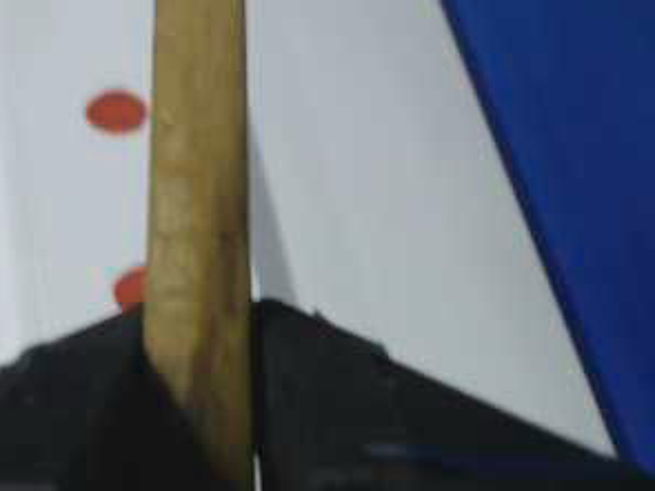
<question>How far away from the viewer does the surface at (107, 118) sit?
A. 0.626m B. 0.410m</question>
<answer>B.</answer>
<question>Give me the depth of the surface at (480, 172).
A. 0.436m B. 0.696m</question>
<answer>A.</answer>
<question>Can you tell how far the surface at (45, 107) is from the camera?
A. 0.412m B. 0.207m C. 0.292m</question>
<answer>A.</answer>
